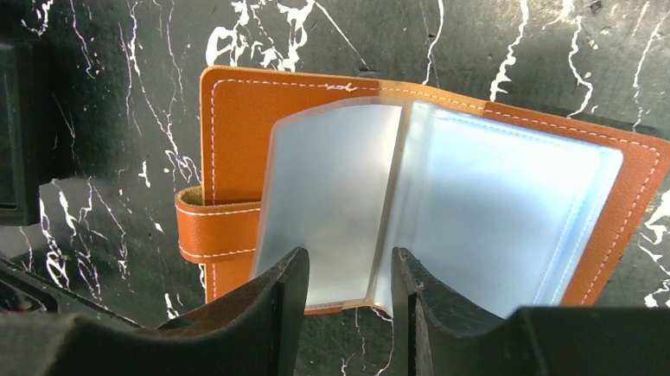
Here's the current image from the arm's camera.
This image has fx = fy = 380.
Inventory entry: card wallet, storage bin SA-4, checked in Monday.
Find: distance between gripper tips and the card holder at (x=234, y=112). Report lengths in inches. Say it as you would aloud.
three inches
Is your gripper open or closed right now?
Open.
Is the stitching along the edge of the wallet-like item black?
No, it's a pale, whitish colour.
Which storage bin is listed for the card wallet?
The card wallet is listed in storage bin SA-4.
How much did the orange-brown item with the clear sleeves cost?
Can't tell from the photo.
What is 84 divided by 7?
84 divided by 7 is 12.
